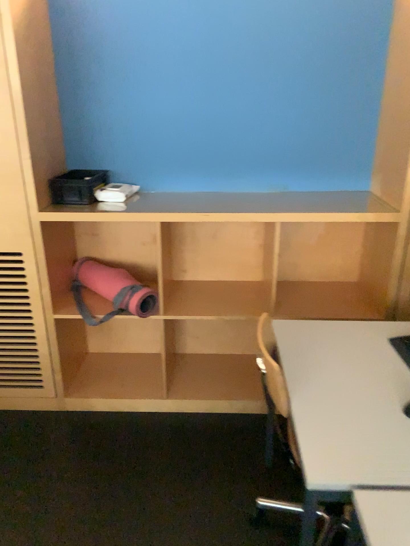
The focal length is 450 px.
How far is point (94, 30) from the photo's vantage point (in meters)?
2.13

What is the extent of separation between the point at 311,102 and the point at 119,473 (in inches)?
76.7

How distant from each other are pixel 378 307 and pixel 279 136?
979mm

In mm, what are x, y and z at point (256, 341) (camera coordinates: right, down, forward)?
(308, 439, 2686)

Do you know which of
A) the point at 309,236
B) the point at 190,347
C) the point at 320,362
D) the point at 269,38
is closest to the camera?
the point at 320,362

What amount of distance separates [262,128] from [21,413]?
1.93 m

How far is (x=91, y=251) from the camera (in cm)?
254

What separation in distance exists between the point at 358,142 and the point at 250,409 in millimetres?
1464

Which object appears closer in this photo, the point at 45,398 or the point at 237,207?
the point at 237,207

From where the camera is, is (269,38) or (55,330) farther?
(55,330)

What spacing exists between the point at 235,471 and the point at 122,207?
1299mm

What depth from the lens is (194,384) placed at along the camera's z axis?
2506 millimetres

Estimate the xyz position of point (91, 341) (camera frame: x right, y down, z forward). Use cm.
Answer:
(-68, 45, 274)

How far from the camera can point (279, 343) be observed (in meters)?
1.62

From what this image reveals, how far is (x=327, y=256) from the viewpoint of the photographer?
8.27ft

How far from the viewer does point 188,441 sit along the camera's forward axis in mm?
2180

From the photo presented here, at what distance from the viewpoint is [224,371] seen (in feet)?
8.50

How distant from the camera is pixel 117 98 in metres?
2.25

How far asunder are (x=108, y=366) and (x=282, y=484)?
1.16m

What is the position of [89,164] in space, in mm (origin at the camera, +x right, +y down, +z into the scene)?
(-599, -539, 2381)

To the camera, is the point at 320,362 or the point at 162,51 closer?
the point at 320,362

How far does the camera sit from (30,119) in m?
1.95

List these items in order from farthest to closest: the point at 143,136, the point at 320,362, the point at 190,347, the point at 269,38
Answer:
the point at 190,347 > the point at 143,136 > the point at 269,38 > the point at 320,362
